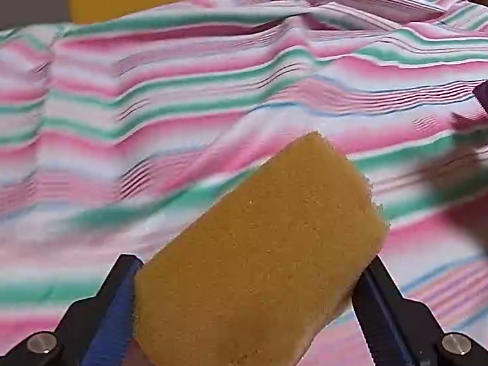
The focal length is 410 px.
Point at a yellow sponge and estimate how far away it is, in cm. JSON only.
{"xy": [260, 275], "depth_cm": 10.8}
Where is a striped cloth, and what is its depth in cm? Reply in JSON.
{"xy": [117, 115], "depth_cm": 30.5}
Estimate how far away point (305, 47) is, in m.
0.381
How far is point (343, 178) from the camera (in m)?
0.122
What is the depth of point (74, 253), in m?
0.176
